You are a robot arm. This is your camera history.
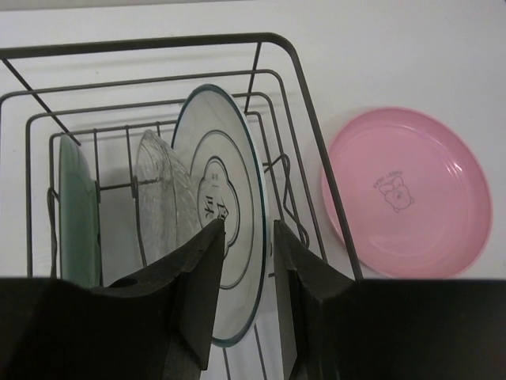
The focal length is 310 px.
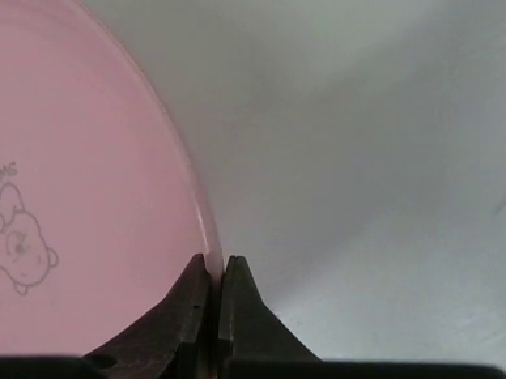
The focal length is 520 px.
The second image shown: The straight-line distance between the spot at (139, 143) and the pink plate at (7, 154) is five centimetres.
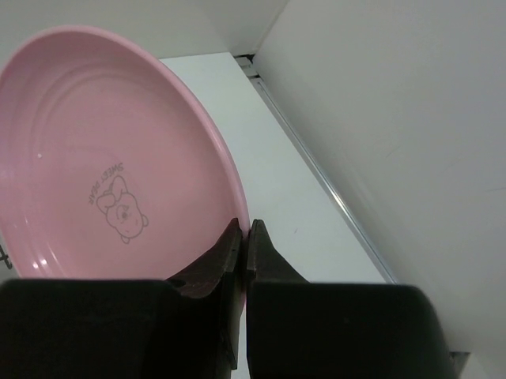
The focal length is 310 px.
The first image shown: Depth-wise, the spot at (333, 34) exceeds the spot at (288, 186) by eight centimetres.
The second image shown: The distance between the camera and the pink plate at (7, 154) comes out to seventeen centimetres.
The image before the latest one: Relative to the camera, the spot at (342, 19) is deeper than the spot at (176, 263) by eight centimetres.
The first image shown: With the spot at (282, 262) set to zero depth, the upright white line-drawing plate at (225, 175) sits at ten centimetres.
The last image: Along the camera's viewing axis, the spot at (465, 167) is forty-eight centimetres out.
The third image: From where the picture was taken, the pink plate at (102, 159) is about eighteen centimetres away.
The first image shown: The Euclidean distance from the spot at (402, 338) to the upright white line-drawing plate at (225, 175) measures seventeen centimetres.
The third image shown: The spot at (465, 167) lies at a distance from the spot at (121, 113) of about fifty centimetres.
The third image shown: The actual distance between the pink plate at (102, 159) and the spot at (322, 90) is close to fifty-one centimetres.
